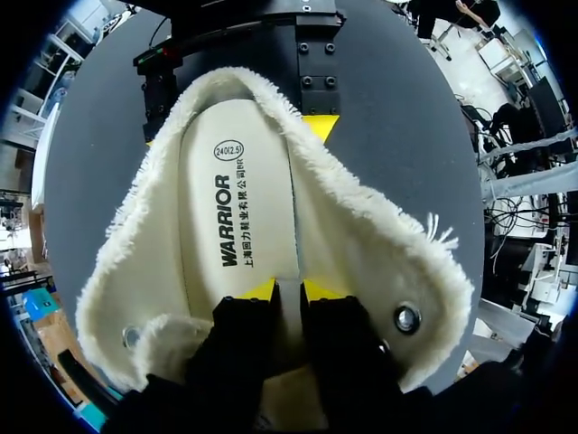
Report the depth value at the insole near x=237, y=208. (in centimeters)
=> About 10.0 cm
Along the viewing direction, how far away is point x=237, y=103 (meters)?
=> About 0.096 m
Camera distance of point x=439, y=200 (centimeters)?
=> About 12.6 cm
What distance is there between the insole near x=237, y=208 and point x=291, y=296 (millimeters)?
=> About 58 mm
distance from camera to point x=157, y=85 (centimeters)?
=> About 7.8 cm
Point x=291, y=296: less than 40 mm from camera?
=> No
